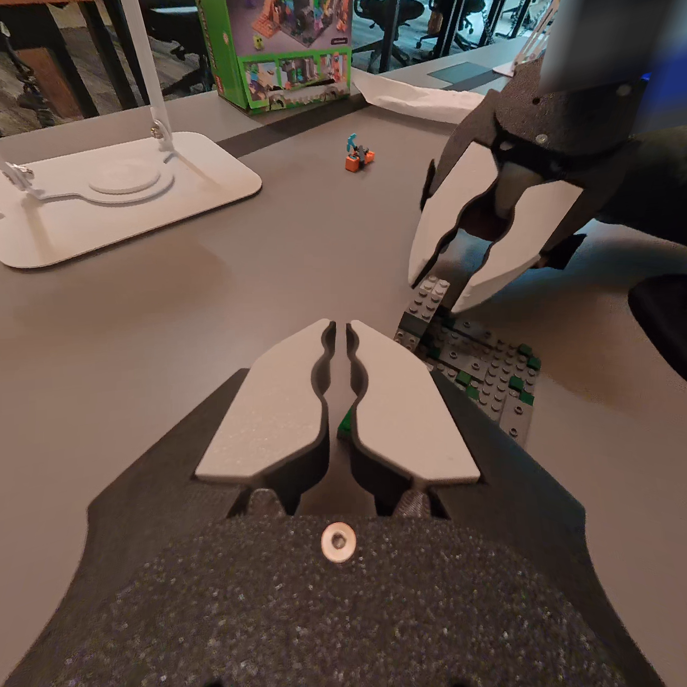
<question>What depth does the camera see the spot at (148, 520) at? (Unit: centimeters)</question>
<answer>5.5</answer>
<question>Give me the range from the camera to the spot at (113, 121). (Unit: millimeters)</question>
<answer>364</answer>
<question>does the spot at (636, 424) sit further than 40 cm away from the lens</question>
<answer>no</answer>
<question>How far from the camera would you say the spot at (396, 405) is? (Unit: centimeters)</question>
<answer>8.2</answer>
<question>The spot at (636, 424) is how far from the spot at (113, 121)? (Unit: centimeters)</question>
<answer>61.2</answer>
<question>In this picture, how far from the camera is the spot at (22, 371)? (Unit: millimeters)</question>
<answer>175</answer>
